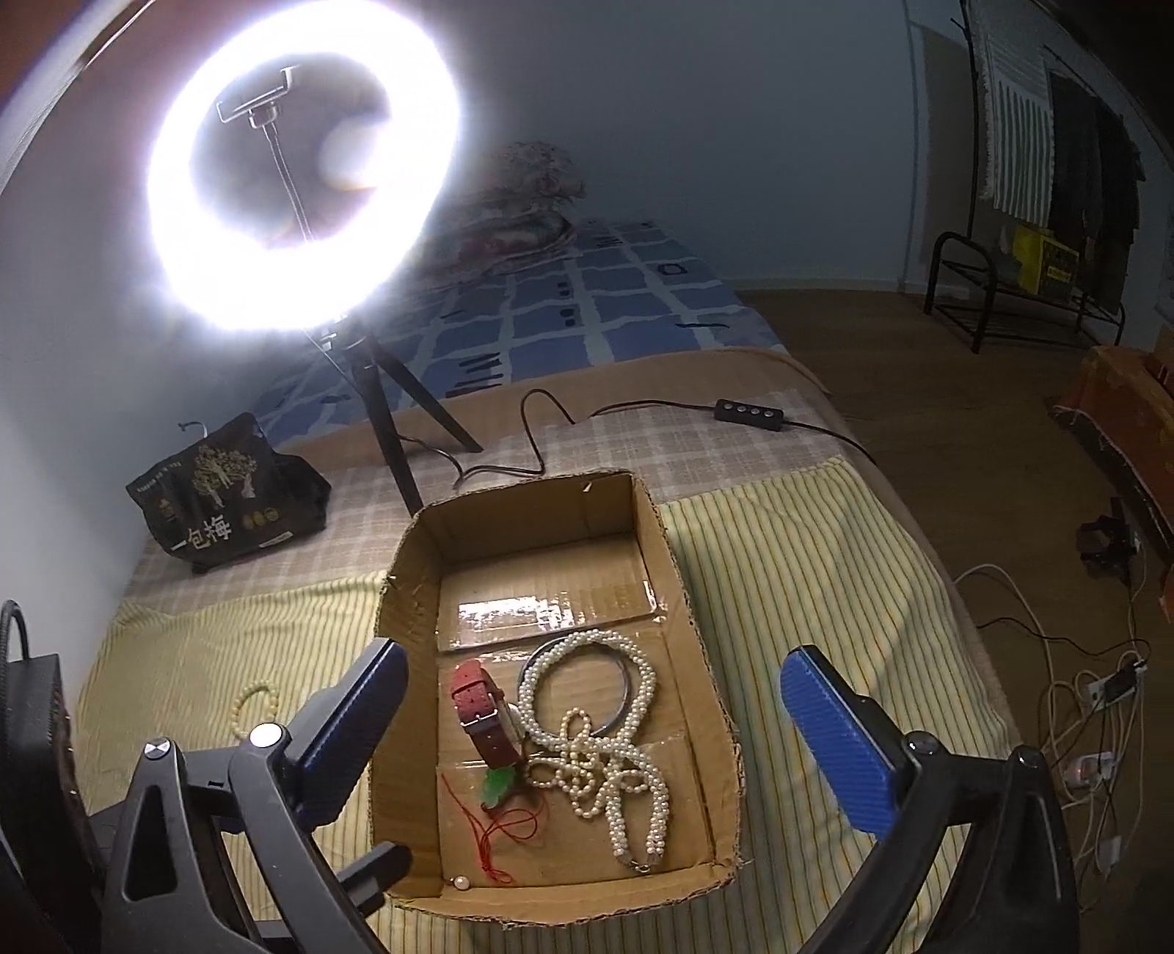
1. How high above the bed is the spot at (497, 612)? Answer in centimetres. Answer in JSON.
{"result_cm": 0.0}
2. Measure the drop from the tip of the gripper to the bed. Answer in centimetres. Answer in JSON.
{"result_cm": 14.3}
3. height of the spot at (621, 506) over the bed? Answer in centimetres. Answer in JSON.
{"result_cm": 3.1}
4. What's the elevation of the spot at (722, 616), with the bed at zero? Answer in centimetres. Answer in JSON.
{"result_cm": 0.0}
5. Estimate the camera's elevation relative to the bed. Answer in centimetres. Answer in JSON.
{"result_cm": 25.8}
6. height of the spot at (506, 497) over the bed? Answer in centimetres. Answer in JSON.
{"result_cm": 5.5}
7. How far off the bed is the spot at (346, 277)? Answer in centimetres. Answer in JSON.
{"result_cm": 22.0}
